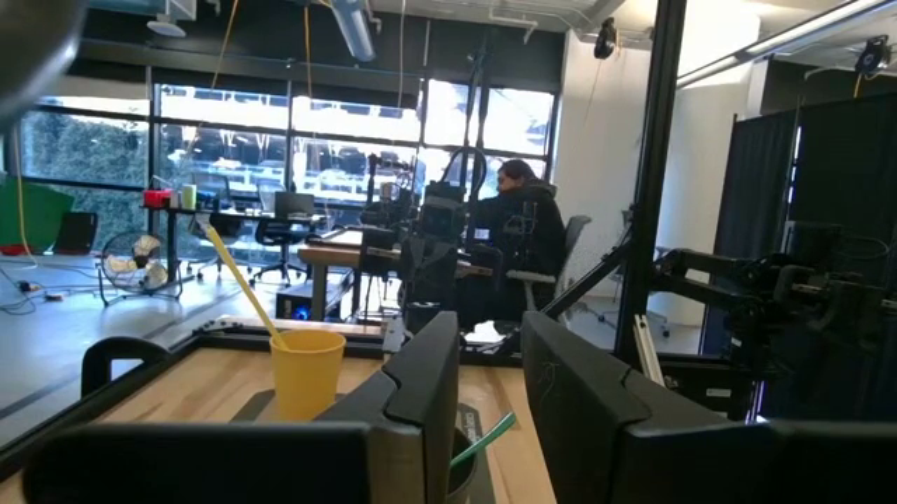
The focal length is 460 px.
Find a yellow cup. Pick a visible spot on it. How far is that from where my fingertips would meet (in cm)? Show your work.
Where the fingertips would meet: pixel (493, 335), depth ≈ 11.0 cm
Yellow cup: pixel (306, 363), depth ≈ 47.7 cm
Ahead = object depth - fingertip depth = 47.7 - 11.0 = 36.7 cm
Right of the fingertips ≈ -16.3 cm
Down from the fingertips ≈ 9.4 cm
Distance = √(ahead² + right² + down²) = √(36.7² + (-16.3)² + 9.4²) = 41.2 cm
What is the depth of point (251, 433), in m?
0.04
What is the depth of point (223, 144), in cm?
440.5
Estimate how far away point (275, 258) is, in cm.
432.0
